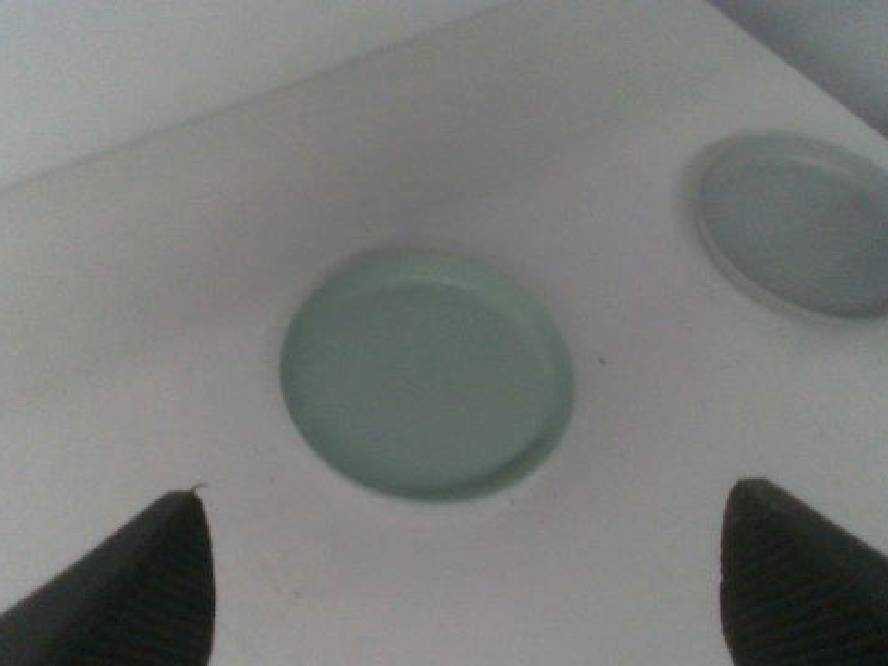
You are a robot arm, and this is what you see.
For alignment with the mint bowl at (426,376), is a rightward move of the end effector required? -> No
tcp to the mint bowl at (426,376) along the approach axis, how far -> 0.388 meters or so.
